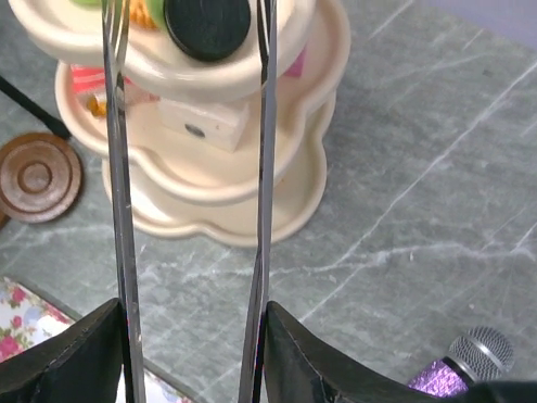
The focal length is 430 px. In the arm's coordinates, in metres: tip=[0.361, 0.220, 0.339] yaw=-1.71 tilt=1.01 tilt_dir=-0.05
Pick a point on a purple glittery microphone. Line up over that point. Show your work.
Purple glittery microphone: at (480, 355)
Spot straight below the gripper: (250, 310)
Gap right in the image ≈ 0.212 m
Gap up in the image ≈ -0.041 m
Image right, in the arm's axes = (cos(yaw), sin(yaw)) = (cos(-1.71), sin(-1.71)) = (-0.139, -0.990)
Image up, in the arm's axes = (-sin(yaw), cos(yaw)) = (0.990, -0.139)
Move = gap right × image right + gap up × image up = 0.212 × (-0.139, -0.990) + (-0.041) × (0.990, -0.139) = (-0.070, -0.204) m
New position = tip + move = (0.361, 0.220) + (-0.070, -0.204) = (0.291, 0.016) m
Length of the move = √((-0.070)² + (-0.204)²) = 0.216 m
Lined up to begin with (within 0.02 m)? 0.216 ≥ 0.02, so no
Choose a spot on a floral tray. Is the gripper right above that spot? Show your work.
Floral tray: at (10, 318)
Spot straight below the gripper: (250, 310)
Gap right in the image ≈ -0.282 m
Gap up in the image ≈ -0.010 m
Image right, in the arm's axes = (cos(yaw), sin(yaw)) = (cos(-1.71), sin(-1.71)) = (-0.139, -0.990)
Image up, in the arm's axes = (-sin(yaw), cos(yaw)) = (0.990, -0.139)
Move = gap right × image right + gap up × image up = -0.282 × (-0.139, -0.990) + (-0.010) × (0.990, -0.139) = (0.029, 0.281) m
New position = tip + move = (0.361, 0.220) + (0.029, 0.281) = (0.390, 0.501) m
Length of the move = √(0.029² + 0.281²) = 0.282 m
Lined up (within 0.02 m)? 0.282 ≥ 0.02, so no
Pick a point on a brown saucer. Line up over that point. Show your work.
Brown saucer: at (37, 176)
Spot straight below the gripper: (250, 310)
Gap right in the image ≈ -0.247 m
Gap up in the image ≈ 0.156 m
Image right, in the arm's axes = (cos(yaw), sin(yaw)) = (cos(-1.71), sin(-1.71)) = (-0.139, -0.990)
Image up, in the arm's axes = (-sin(yaw), cos(yaw)) = (0.990, -0.139)
Move = gap right × image right + gap up × image up = -0.247 × (-0.139, -0.990) + 0.156 × (0.990, -0.139) = (0.189, 0.223) m
New position = tip + move = (0.361, 0.220) + (0.189, 0.223) = (0.550, 0.443) m
Length of the move = √(0.189² + 0.223²) = 0.292 m
Lined up to begin with (within 0.02 m)? 0.292 ≥ 0.02, so no
